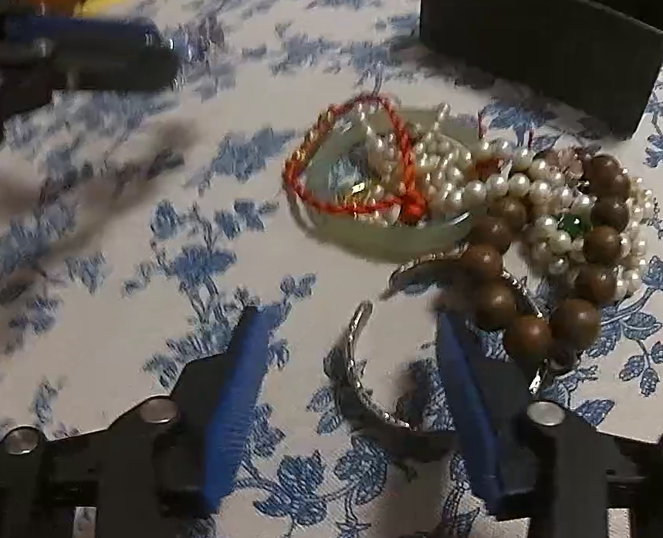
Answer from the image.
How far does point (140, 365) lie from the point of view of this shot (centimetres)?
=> approx. 14.4 centimetres
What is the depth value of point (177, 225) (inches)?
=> approx. 6.9 inches
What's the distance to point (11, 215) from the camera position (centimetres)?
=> approx. 18.6 centimetres
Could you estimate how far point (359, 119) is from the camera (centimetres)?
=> approx. 18.4 centimetres
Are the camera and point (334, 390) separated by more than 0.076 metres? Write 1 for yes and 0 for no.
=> 1
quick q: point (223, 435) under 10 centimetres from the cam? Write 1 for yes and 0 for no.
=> 1
